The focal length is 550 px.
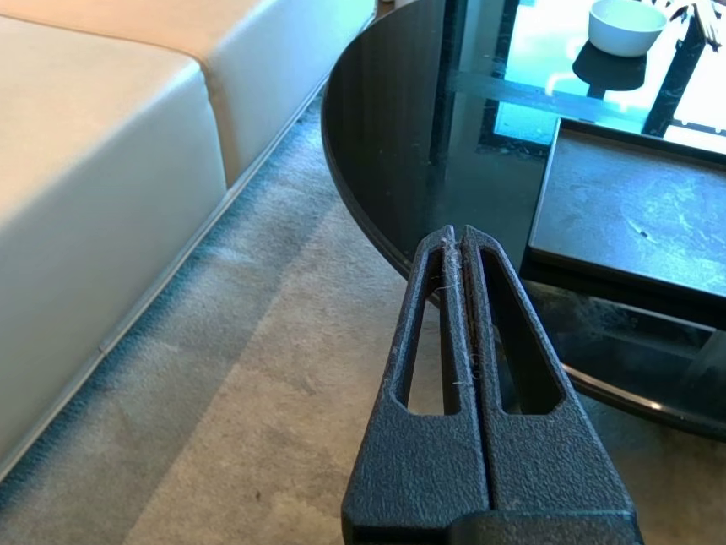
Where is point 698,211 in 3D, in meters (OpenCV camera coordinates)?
(0.353, -0.064, 0.554)

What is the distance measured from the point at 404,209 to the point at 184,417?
1.780ft

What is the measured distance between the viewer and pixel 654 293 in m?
0.48

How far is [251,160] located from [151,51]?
0.28 metres

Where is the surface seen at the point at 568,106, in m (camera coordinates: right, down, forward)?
(0.271, -0.217, 0.711)

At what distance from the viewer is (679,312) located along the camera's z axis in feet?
1.54

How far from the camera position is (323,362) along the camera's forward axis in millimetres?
954

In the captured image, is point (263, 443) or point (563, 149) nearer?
point (563, 149)

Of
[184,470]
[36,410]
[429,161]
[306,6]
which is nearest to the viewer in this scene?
[429,161]

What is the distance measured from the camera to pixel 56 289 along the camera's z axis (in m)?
0.68

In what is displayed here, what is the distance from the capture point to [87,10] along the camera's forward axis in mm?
943

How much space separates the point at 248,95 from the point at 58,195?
445mm

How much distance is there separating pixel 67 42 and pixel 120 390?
0.54 metres

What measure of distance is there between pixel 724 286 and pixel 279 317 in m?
0.73

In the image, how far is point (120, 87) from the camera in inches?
30.49

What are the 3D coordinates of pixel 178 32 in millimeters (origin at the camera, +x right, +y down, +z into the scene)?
(-289, -377, 899)

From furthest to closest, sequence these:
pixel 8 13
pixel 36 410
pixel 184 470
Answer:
pixel 8 13, pixel 184 470, pixel 36 410

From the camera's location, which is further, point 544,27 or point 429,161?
point 544,27

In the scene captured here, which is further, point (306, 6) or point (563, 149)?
point (306, 6)

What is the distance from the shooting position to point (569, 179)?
1.929ft

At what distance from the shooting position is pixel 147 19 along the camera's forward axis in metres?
0.92

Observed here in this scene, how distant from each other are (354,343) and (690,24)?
0.80m

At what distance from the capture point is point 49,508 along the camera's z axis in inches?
31.41
